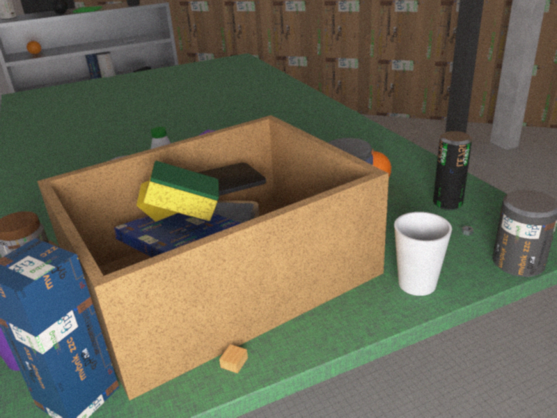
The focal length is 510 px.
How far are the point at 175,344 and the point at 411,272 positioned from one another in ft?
1.088

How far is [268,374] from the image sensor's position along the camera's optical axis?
2.047 ft

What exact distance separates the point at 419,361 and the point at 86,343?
1171 mm

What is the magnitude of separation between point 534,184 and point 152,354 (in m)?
2.226

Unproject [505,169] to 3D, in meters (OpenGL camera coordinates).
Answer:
(1.113, 0.193, -2.507)

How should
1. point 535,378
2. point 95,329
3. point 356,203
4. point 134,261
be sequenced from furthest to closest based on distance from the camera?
point 535,378 > point 134,261 > point 356,203 > point 95,329

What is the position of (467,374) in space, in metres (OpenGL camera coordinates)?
(0.536, -0.469, -1.451)

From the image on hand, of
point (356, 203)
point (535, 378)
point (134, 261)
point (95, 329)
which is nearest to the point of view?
point (95, 329)

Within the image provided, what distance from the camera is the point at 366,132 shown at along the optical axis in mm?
1262

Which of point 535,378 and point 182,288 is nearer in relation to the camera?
point 182,288

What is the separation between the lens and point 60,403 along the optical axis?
21.76 inches

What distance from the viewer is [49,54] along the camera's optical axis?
2.326 m

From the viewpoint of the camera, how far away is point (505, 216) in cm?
73.0

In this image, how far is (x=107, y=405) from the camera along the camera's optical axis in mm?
599

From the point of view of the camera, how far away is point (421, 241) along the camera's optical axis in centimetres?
67.2

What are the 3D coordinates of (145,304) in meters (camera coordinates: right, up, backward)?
(-0.145, -0.105, -0.561)

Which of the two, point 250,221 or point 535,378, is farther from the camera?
point 535,378

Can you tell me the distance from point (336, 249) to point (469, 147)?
13.22 inches

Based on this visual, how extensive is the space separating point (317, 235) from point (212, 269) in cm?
15.0

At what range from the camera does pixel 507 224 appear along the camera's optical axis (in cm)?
72.9

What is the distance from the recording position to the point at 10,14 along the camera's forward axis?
2247 mm

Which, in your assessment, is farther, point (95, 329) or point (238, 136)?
point (238, 136)

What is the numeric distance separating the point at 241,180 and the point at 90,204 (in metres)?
0.235
